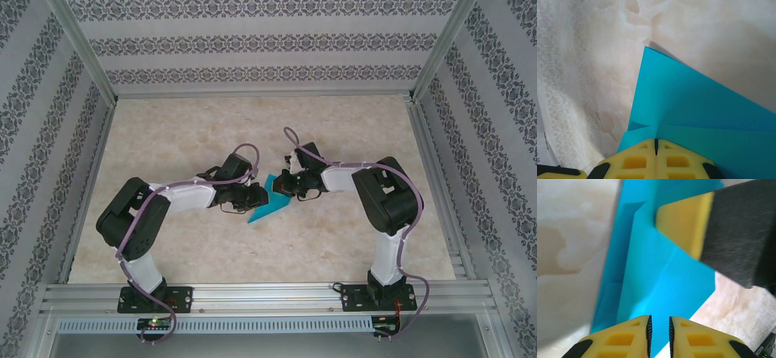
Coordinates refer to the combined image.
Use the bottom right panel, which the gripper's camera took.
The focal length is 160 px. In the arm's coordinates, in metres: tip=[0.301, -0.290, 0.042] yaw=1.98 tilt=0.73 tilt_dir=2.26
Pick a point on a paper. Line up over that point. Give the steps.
Paper: at (654, 272)
Going straight down, the gripper lands at: (633, 304)
Error right in the image: about 0.019 m
Error up in the image: about 0.020 m
Image right, in the arm's axes = (cos(yaw), sin(yaw)) = (cos(1.98), sin(1.98)) = (-0.398, 0.917)
Image up, in the arm's axes = (-sin(yaw), cos(yaw)) = (-0.917, -0.398)
Move = error right * image right + error up * image up = 0.019 * (-0.398, 0.917) + 0.020 * (-0.917, -0.398) = (-0.026, 0.009) m
Goal = tip + move = (0.301, -0.290) + (-0.026, 0.009) = (0.275, -0.281) m
Distance to move = sqrt((-0.026)^2 + 0.009^2) = 0.028 m
Lined up before moving (within 0.02 m)? 0.028 >= 0.02, so no
